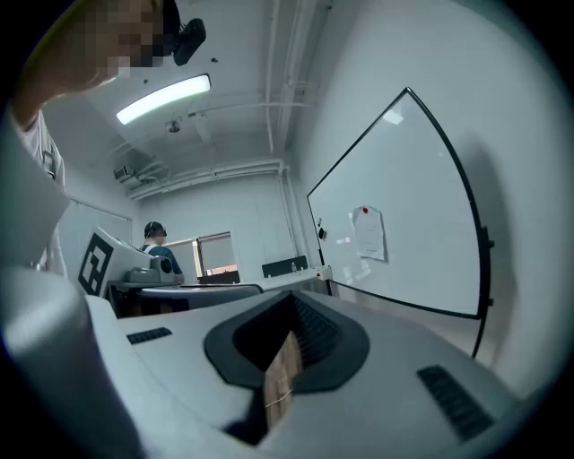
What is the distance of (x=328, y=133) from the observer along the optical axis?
4.105ft

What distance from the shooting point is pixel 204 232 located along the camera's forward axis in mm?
2114

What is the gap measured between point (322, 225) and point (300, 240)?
112.2 centimetres

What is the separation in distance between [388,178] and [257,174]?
2.206m

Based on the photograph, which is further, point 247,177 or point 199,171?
point 247,177

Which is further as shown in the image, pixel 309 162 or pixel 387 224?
pixel 309 162

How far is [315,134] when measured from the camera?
1497mm

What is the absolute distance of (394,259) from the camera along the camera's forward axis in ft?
1.716

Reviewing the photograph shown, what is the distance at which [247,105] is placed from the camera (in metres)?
1.199

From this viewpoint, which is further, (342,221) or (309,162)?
(309,162)

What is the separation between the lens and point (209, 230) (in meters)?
2.126

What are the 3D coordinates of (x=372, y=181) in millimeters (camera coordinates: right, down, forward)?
(393, -213, 558)

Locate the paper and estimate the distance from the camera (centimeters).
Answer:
(369, 234), 64.1 centimeters

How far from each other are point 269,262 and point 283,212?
878 millimetres

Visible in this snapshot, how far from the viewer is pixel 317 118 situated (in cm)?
134.2

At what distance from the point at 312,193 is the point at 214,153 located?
212.6 cm

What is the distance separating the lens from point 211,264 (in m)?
2.137

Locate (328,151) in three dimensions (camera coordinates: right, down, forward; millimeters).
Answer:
(442, -840, 1350)
